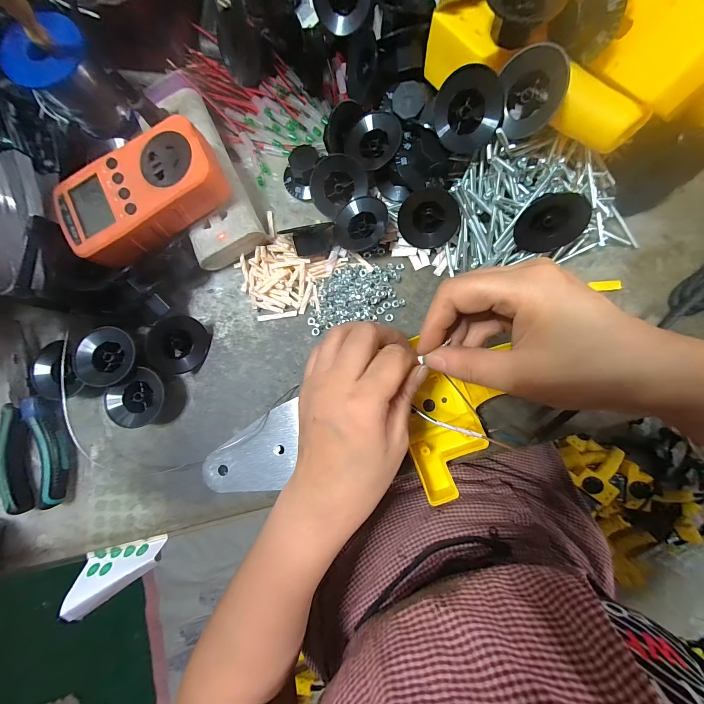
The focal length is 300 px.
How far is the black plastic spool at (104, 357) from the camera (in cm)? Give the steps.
Opposite edges: (72, 357), (136, 357)
Real size ≈ 5.3 cm
Size in the image = 136 - 72 = 64 px
Distance = focal length · real size / size in the image = 300 · 5.3 / 64 = 24.8 cm
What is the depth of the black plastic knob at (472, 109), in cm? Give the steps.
Opposite edges: (467, 64), (467, 156)
Real size ≈ 6.6 cm
Size in the image = 156 - 64 = 92 px
Distance = focal length · real size / size in the image = 300 · 6.6 / 92 = 21.5 cm
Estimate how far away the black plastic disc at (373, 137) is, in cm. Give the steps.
Opposite edges: (395, 115), (358, 162)
Real size ≈ 5.0 cm
Size in the image = √((395 - 358)² + (162 - 115)²) = 60 px
Distance = focal length · real size / size in the image = 300 · 5.0 / 60 = 25.0 cm
